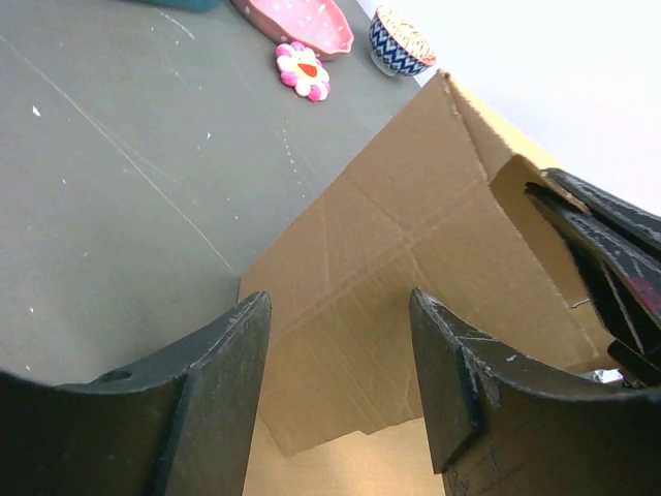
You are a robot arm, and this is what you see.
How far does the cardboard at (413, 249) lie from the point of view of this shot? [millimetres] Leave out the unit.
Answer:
146
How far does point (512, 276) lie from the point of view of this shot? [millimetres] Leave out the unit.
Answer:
130
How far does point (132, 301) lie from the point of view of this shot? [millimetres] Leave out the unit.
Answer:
222
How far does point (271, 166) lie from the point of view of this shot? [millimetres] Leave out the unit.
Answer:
349
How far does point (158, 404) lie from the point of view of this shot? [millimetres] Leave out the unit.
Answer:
61
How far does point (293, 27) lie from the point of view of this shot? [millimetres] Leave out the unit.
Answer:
489
